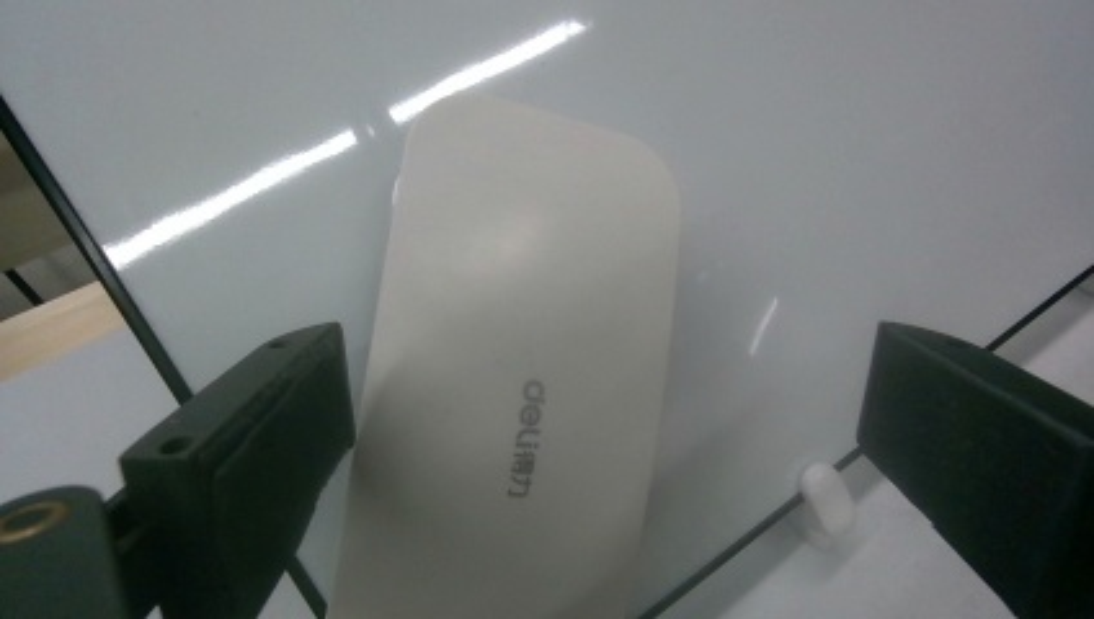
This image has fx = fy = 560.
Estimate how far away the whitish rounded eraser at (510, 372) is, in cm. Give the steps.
Actual size ≈ 6.1 cm
Endpoints: (371, 351), (662, 395)
Apparent size = √((662 − 371)² + (395 − 351)²) = 294 px
Distance from the camera = focal length × actual size ÷ apparent size = 560 × 6.1 ÷ 294 = 11.6 cm
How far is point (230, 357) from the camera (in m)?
0.121
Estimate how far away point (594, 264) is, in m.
0.120
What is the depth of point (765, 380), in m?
0.160
